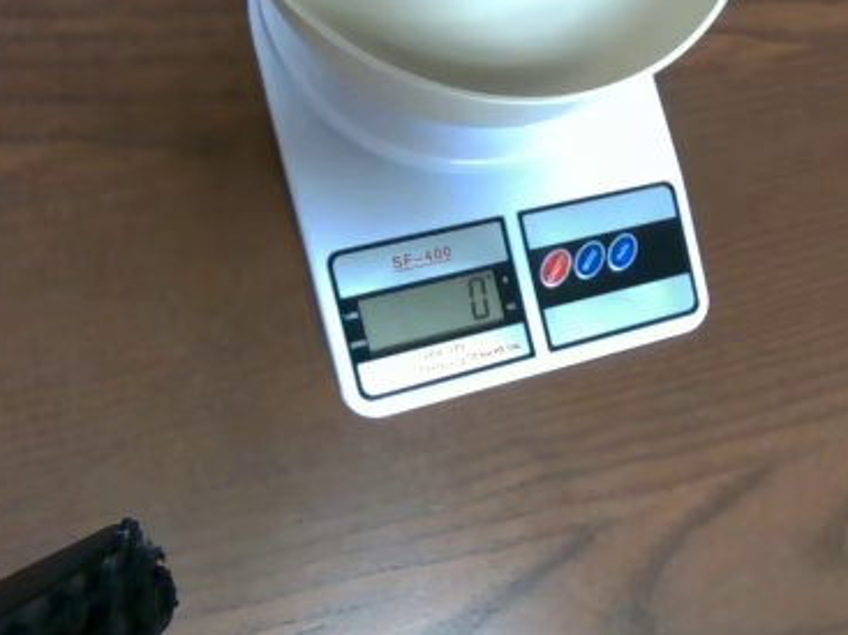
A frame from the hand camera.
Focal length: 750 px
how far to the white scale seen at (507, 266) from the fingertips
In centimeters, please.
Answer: My estimate: 20.0 cm.
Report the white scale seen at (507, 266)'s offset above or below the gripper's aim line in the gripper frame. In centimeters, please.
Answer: You'd move 3.8 cm down.
